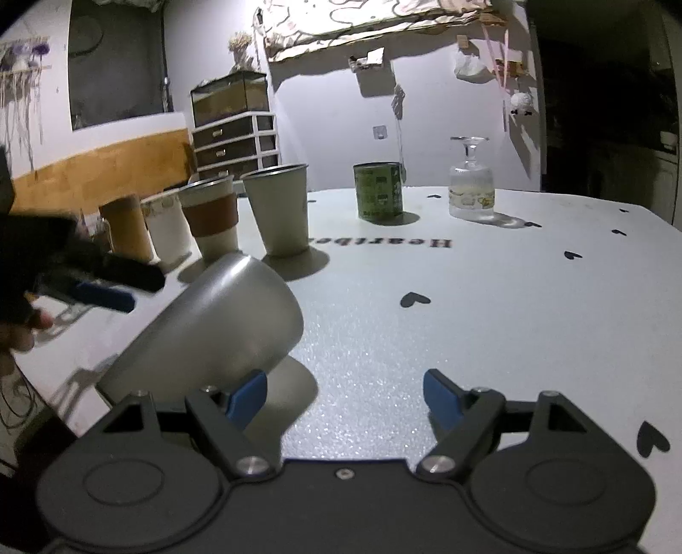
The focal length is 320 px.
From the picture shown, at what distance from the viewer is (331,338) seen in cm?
22.0

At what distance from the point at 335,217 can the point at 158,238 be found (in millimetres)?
282

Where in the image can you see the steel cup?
(212, 327)

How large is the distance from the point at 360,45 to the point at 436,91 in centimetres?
36.2

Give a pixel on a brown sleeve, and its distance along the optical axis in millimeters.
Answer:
(211, 217), 365 millimeters

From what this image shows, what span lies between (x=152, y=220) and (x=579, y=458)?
488 mm

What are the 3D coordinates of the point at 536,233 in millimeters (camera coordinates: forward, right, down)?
(363, 250, -83)

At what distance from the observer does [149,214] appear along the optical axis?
374 mm

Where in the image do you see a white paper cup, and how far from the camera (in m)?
(166, 230), 0.392 m

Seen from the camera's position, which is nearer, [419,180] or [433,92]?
[433,92]

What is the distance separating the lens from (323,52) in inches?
40.28

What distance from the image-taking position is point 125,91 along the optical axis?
0.992 metres

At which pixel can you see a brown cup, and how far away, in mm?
[125, 228], 389 mm

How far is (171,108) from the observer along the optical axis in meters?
1.289

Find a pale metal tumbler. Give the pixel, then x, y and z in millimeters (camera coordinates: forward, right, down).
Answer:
(279, 207), at (338, -77, -98)

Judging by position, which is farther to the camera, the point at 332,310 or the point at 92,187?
the point at 92,187

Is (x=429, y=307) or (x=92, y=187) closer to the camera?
(x=429, y=307)

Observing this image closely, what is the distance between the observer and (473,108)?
38.86 inches

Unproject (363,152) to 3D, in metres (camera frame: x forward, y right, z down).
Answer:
(1.220, 0.061, -0.593)

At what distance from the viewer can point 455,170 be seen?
0.423 m

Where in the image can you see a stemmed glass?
(471,183)

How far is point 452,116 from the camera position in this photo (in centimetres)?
103.4

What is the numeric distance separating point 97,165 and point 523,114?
1701 mm
